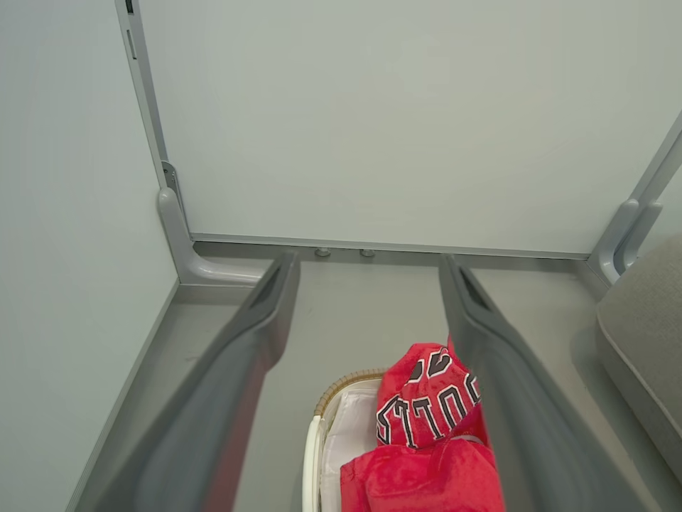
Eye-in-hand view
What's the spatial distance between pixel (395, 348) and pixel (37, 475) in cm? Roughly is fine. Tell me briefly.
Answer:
approx 51 cm
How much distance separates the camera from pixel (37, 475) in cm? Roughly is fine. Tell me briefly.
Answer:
Pixel (37, 475) sits about 32 cm away.
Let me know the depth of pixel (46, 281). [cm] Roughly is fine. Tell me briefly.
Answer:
32 cm, roughly.
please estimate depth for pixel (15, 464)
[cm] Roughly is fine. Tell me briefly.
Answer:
30 cm.
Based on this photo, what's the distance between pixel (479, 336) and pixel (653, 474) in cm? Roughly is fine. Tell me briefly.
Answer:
They're about 70 cm apart.
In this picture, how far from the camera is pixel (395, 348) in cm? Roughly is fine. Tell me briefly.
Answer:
Depth: 65 cm.
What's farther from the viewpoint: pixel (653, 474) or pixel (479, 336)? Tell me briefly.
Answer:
Looks like pixel (653, 474).
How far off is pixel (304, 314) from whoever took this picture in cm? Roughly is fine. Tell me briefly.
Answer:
Somewhere near 70 cm.
